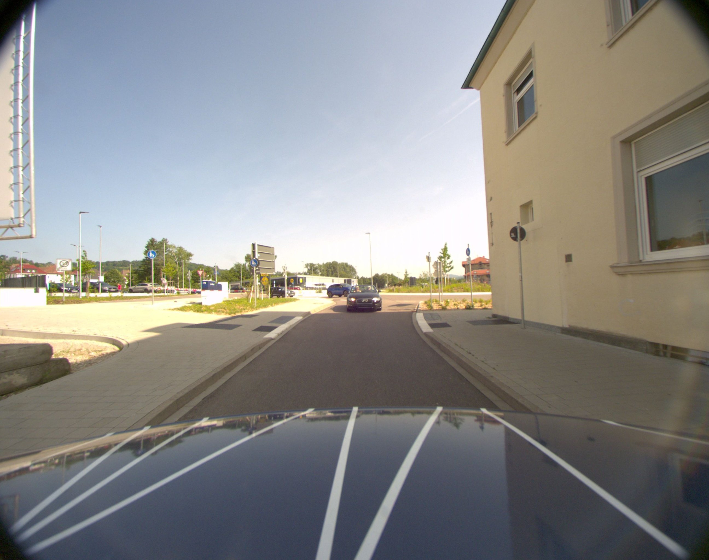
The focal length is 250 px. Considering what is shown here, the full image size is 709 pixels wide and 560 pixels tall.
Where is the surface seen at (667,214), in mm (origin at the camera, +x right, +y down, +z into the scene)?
(6843, -1505, 5467)

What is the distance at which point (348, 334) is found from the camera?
8.07 meters

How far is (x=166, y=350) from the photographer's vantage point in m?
5.87

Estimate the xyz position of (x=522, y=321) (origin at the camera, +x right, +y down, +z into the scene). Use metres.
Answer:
(4.64, 1.09, 6.93)

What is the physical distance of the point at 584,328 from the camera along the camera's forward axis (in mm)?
5109

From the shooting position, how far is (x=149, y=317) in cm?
938

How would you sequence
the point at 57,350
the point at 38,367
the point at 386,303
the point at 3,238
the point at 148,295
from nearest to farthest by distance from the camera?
the point at 3,238
the point at 38,367
the point at 57,350
the point at 386,303
the point at 148,295

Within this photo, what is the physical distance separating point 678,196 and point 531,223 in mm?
2681

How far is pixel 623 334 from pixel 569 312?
114 cm

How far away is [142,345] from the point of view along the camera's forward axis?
6.09 metres

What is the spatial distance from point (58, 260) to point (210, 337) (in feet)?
70.8

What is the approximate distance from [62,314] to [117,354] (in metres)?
5.87

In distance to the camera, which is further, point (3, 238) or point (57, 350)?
point (57, 350)

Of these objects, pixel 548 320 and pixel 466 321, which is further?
pixel 466 321

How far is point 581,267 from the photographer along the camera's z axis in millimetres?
5112

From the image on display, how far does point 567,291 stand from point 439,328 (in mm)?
3548

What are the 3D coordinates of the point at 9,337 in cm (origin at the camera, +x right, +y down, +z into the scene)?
(-844, 132, 606)

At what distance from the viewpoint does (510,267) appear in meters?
7.46

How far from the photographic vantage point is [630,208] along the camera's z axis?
168 inches

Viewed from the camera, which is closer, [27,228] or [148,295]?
[27,228]

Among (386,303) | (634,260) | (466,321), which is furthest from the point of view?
(386,303)

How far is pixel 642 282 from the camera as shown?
4012mm

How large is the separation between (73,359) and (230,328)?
11.7ft
